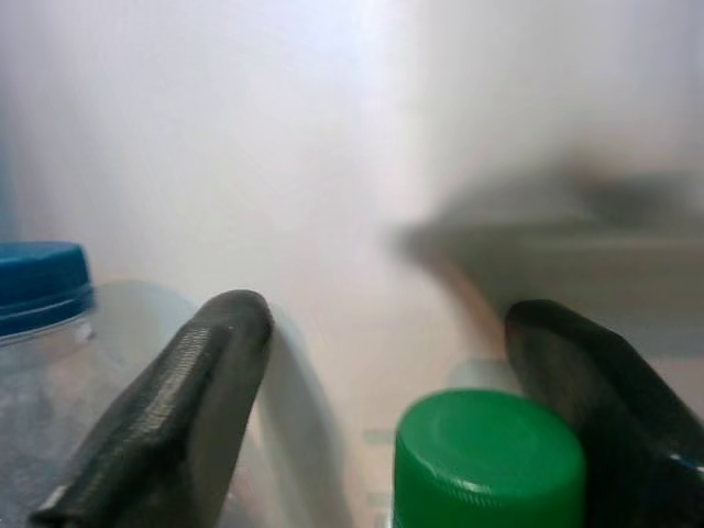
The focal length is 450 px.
the green-capped bottle at pixel (490, 462) depth (from camera) = 60 mm
the spot at pixel (146, 389) depth (from camera) = 61 mm
the spot at pixel (385, 171) depth (from camera) = 100 mm
the spot at pixel (571, 309) depth (from camera) = 100 mm
